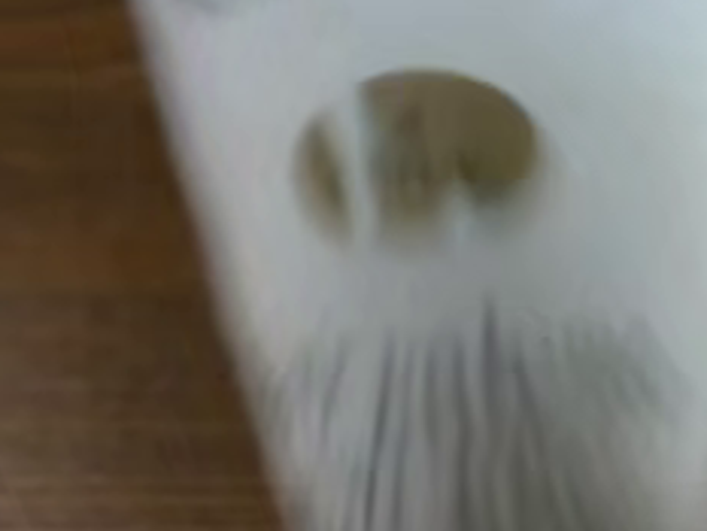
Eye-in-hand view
From where the picture was taken, the surface at 153,286 is about 14 centimetres away.
From the lens, the surface at 587,226 is about 13 centimetres away.
The distance from the camera to the surface at 517,459 is 13 centimetres.
Measured from the camera, the surface at 329,496 is 14 centimetres away.
